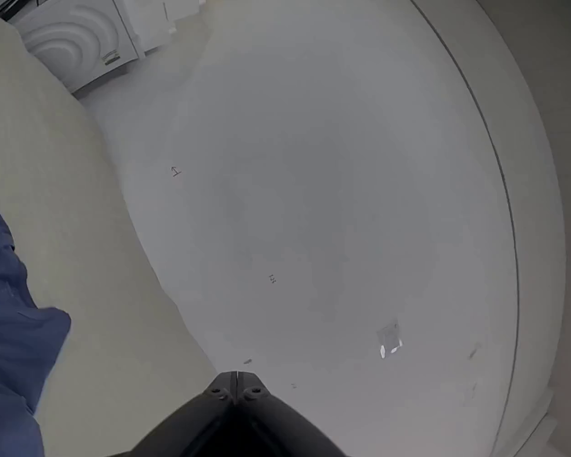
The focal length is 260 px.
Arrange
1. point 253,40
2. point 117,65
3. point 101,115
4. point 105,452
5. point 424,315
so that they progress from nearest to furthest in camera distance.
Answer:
point 105,452
point 117,65
point 101,115
point 253,40
point 424,315

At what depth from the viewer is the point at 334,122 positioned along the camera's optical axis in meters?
1.309

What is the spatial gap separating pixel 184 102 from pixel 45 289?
3.590ft

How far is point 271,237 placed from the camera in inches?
47.53

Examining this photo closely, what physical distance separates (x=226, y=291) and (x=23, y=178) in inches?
37.57

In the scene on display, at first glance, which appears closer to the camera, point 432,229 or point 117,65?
point 117,65

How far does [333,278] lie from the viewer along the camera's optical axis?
129.5 centimetres

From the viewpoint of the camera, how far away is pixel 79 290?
37.6 cm

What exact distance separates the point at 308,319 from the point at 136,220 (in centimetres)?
96.5

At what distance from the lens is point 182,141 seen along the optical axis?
1.099 m

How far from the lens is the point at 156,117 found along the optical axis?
1.064 metres

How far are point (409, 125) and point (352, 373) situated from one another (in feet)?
5.020

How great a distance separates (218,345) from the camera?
3.693ft

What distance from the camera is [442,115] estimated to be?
5.105 ft

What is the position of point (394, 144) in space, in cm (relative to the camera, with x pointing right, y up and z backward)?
(65.1, 49.8, -141.5)

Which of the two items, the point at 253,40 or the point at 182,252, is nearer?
the point at 182,252

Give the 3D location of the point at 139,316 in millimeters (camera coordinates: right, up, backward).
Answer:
(-402, -240, -606)

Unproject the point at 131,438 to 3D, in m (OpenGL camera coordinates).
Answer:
(-0.253, -0.360, -0.284)

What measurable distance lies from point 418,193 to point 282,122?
0.899 meters

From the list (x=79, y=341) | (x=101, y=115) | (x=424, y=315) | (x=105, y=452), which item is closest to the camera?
(x=105, y=452)

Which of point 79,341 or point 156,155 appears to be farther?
point 156,155

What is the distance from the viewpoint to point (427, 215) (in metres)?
1.478

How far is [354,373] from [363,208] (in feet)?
3.101
